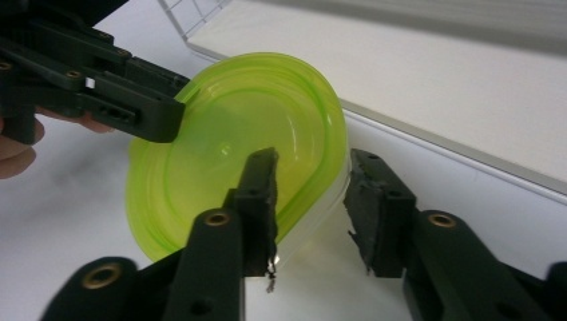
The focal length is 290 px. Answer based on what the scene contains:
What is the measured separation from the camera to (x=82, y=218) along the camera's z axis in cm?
21.2

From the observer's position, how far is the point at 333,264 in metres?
0.150

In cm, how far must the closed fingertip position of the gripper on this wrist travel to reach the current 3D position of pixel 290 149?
1.3

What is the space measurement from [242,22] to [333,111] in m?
0.207

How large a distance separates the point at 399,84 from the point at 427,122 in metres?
0.034

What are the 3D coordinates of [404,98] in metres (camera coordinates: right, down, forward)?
(0.074, -0.038, 0.177)

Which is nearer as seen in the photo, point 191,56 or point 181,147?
point 181,147

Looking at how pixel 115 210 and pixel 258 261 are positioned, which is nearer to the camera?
pixel 258 261

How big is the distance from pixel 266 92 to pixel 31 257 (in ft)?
0.687

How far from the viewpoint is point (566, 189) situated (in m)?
0.131

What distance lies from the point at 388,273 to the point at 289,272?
0.276 feet

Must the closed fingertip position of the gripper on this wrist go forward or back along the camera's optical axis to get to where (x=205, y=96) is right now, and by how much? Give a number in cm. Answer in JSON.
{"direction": "forward", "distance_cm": 3.7}

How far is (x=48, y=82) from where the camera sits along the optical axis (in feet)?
0.403

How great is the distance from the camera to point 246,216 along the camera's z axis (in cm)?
7.4

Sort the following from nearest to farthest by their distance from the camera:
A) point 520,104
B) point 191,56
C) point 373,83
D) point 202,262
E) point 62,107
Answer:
point 202,262
point 62,107
point 520,104
point 373,83
point 191,56

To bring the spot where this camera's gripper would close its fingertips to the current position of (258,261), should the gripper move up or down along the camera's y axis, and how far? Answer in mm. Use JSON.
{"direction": "down", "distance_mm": 20}

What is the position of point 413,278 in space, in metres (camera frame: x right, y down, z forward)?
(0.031, 0.028, 0.068)

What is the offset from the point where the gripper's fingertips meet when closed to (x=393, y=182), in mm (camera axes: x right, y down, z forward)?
(21, 0, -33)

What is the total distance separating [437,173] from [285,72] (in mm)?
101

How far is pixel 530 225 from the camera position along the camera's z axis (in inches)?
5.34

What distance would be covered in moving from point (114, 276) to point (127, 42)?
0.367 meters

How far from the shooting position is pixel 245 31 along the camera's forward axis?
0.265 meters

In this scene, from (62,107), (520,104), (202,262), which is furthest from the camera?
(520,104)

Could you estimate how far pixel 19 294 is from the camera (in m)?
0.190

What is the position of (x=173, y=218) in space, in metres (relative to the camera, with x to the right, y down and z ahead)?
(-0.050, 0.026, 0.131)

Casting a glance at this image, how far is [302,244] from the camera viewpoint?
0.520ft

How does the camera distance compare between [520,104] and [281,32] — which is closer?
[520,104]
